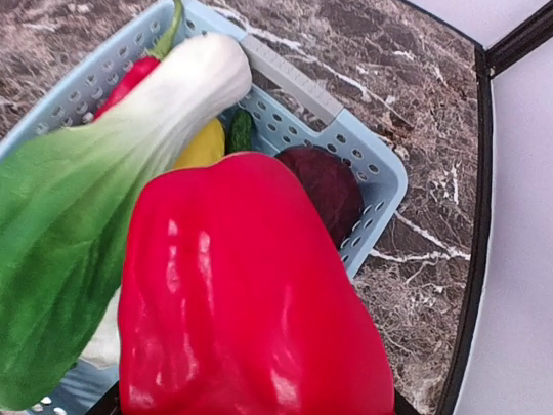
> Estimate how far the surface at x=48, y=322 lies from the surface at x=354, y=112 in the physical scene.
30 cm.
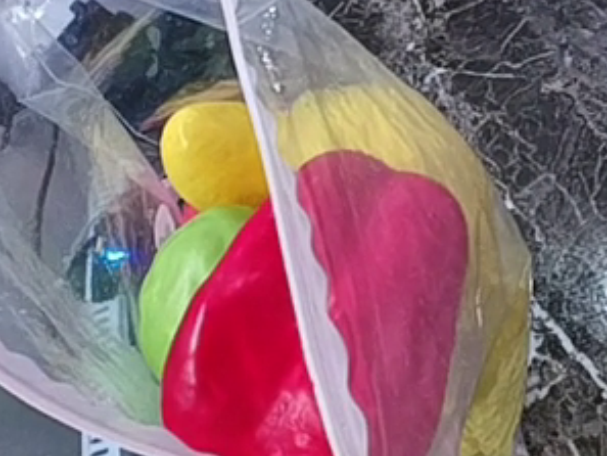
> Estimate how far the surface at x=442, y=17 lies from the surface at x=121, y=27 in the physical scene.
38 cm.
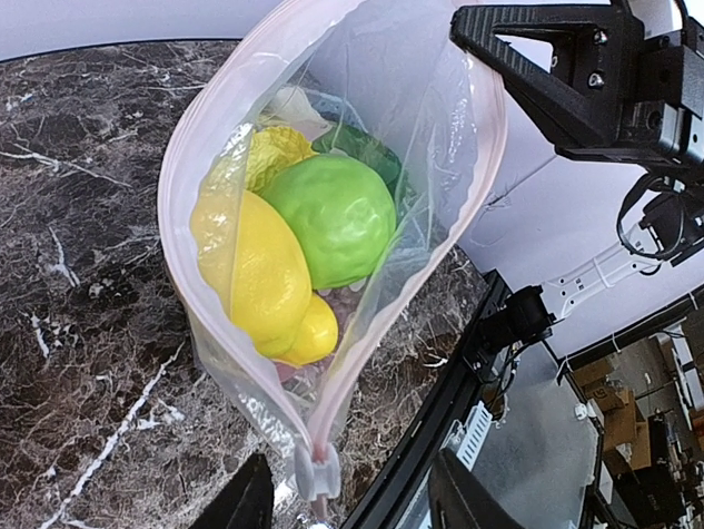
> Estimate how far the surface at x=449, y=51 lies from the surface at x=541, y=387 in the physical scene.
74 cm.
